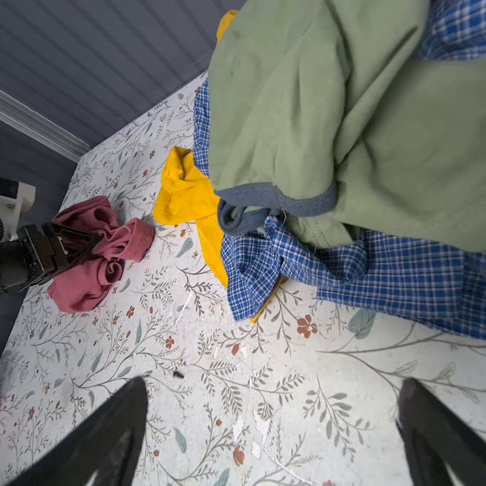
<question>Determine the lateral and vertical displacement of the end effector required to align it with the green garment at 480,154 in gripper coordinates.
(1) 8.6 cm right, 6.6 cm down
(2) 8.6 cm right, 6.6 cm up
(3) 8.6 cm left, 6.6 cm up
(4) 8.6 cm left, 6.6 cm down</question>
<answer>(2) 8.6 cm right, 6.6 cm up</answer>
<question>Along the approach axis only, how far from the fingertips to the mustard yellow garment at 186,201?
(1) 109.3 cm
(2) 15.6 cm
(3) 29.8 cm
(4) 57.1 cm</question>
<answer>(3) 29.8 cm</answer>
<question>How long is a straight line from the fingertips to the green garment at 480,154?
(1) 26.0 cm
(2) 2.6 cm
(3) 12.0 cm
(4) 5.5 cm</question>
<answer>(3) 12.0 cm</answer>
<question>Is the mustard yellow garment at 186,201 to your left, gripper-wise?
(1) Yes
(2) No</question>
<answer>(1) Yes</answer>
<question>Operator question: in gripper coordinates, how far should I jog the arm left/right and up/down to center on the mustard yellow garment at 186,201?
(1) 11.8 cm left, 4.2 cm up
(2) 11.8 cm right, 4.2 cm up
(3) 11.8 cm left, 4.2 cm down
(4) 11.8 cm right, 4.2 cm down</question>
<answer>(3) 11.8 cm left, 4.2 cm down</answer>
